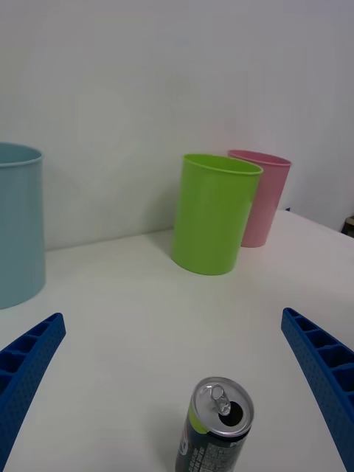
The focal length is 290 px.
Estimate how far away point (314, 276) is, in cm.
67.0
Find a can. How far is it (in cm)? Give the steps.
Location: (214, 431)
Opposite edges: (185, 421), (246, 436)
Apparent span = sqrt((246 - 185)^2 + (436 - 421)^2) = 63 px
Physical span: about 5.2 cm
Depth = focal length * physical span / apparent span = 290 * 5.2 / 63 = 23.9 cm
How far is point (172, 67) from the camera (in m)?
0.606
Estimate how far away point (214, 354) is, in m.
0.420
